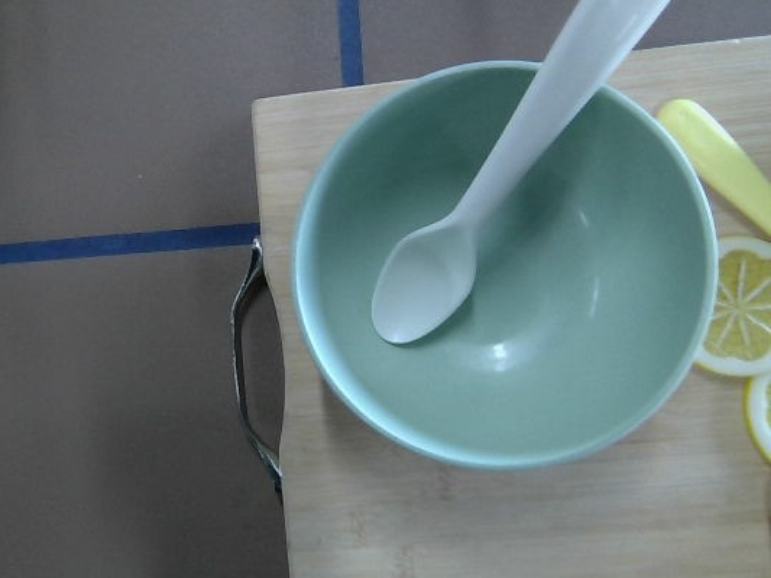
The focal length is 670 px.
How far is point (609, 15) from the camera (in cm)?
19.9
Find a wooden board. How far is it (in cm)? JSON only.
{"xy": [653, 525], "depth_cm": 28.1}
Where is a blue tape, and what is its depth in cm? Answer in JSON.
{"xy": [223, 236], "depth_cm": 32.2}
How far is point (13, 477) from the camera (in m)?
0.328
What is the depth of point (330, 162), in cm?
23.4
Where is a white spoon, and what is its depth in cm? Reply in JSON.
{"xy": [428, 272], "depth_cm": 26.0}
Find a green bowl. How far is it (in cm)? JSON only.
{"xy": [579, 327], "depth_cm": 25.5}
